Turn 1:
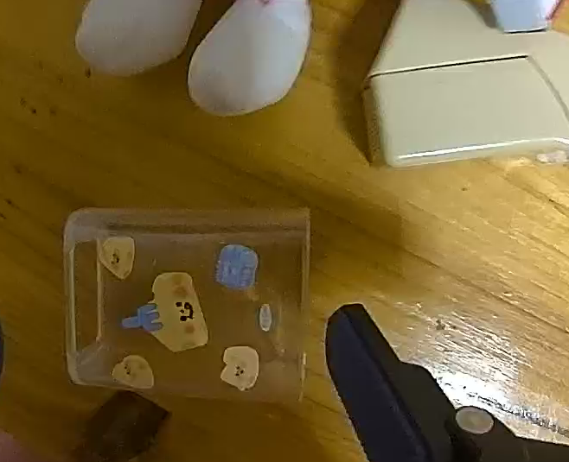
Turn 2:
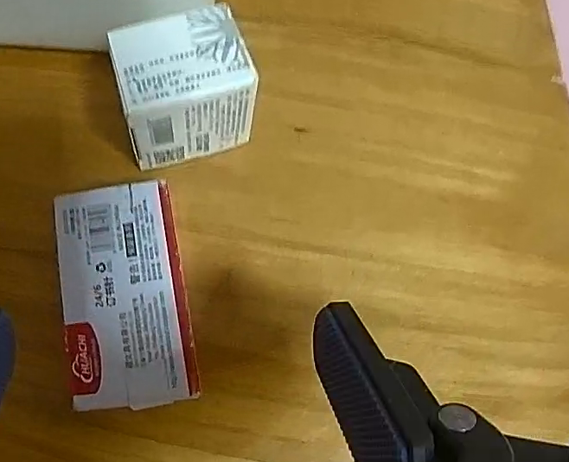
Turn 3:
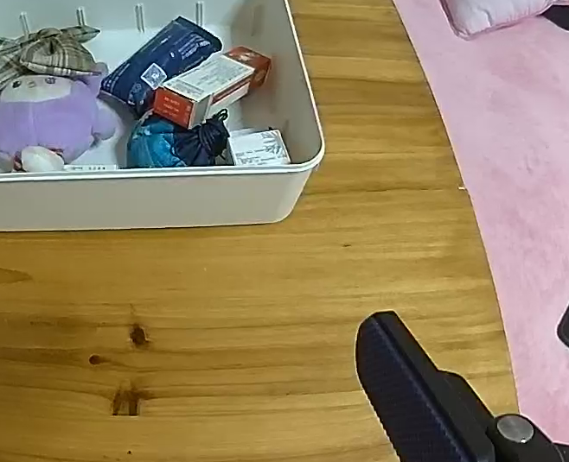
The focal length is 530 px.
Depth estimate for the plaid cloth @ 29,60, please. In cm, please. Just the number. 36.1
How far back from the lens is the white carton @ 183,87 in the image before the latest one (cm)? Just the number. 14.2
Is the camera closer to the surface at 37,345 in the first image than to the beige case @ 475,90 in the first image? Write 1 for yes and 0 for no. 0
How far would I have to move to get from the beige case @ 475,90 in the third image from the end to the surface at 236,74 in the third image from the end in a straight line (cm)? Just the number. 6.1
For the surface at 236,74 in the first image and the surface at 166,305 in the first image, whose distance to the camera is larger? surface at 166,305 in the first image
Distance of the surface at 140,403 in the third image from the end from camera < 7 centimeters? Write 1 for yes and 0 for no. 0
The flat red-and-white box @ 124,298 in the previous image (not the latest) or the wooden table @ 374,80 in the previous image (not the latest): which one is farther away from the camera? wooden table
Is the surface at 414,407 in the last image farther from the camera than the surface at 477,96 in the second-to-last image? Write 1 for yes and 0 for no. 0
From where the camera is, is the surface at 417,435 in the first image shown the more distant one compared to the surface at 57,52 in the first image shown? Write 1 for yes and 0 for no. 0
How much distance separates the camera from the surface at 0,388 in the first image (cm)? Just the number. 15.8
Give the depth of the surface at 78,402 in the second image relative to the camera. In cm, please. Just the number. 13.9
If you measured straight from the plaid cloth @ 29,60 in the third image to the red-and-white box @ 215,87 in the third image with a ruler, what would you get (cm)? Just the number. 14.9
